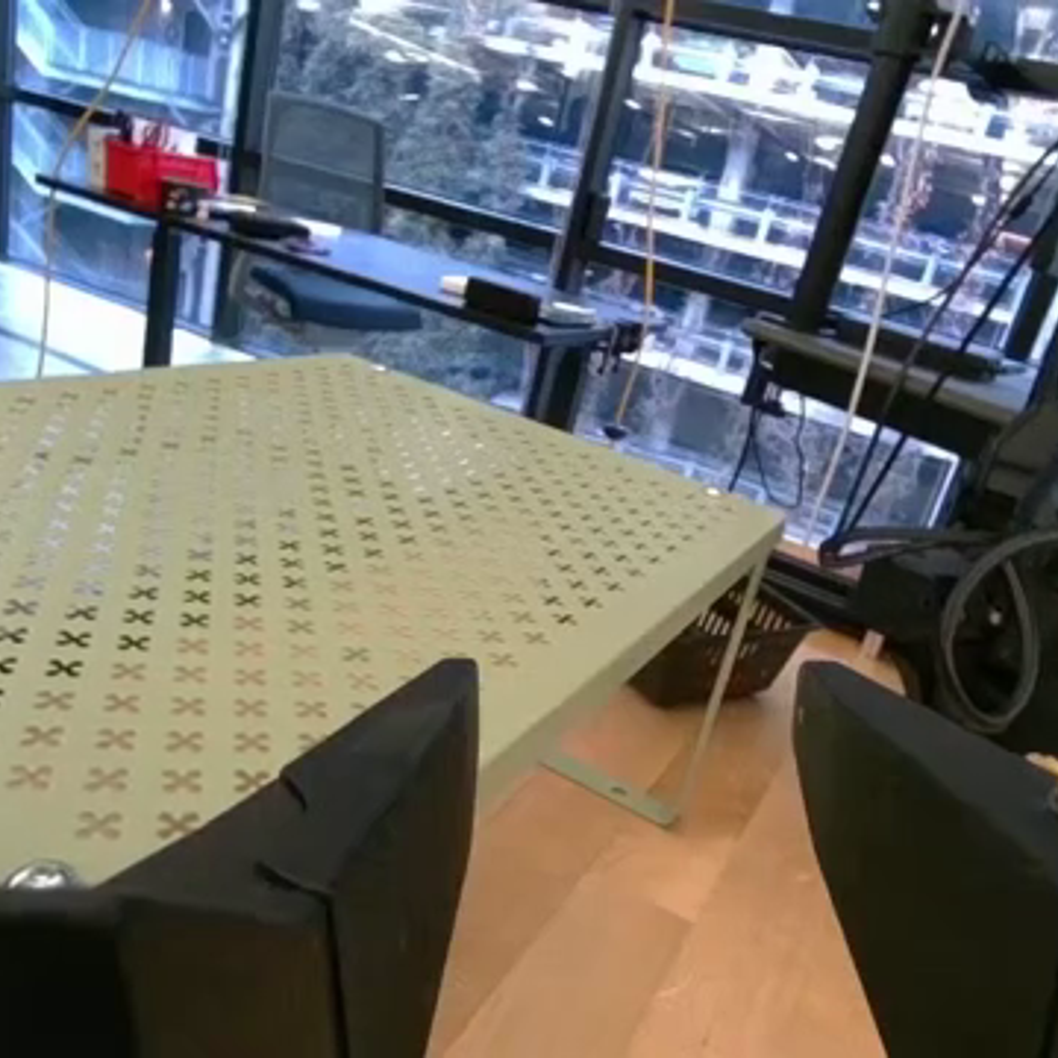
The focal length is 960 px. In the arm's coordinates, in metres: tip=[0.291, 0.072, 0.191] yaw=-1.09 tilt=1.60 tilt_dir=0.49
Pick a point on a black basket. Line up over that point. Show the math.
Black basket: pixel (677, 674)
Going straight down, the gripper lands at: (521, 1037)
Gap right in the image ≈ 0.109 m
Gap up in the image ≈ 0.386 m
Image right, in the arm's axes = (cos(yaw), sin(yaw)) = (cos(-1.09), sin(-1.09)) = (0.462, -0.887)
Image up, in the arm's axes = (-sin(yaw), cos(yaw)) = (0.887, 0.462)
Move = gap right × image right + gap up × image up = 0.109 × (0.462, -0.887) + 0.386 × (0.887, 0.462) = (0.393, 0.082) m
New position = tip + move = (0.291, 0.072) + (0.393, 0.082) = (0.684, 0.154) m
Distance to move = √(0.393² + 0.082²) = 0.401 m
Lined up already (within 0.02 m)? 0.401 ≥ 0.02, so no
